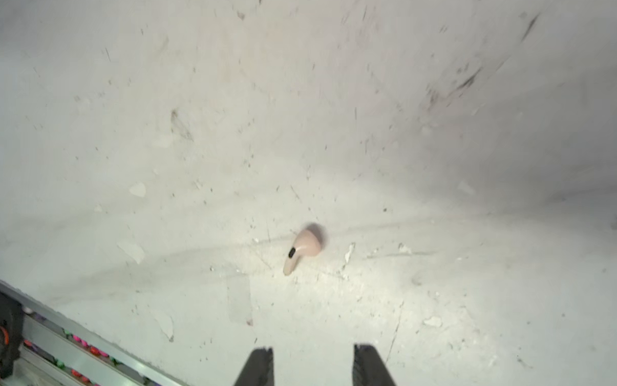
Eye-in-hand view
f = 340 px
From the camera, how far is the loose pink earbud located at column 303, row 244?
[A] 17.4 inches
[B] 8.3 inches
B
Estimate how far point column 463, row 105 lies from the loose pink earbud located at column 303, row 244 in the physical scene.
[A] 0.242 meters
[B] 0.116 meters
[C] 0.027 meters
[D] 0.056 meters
B
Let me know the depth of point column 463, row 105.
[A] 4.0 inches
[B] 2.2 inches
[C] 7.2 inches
C
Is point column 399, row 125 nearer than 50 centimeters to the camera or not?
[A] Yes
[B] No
A
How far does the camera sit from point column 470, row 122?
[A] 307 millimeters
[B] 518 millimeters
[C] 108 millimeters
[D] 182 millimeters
D
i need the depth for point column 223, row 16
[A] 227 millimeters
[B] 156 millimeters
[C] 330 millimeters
A
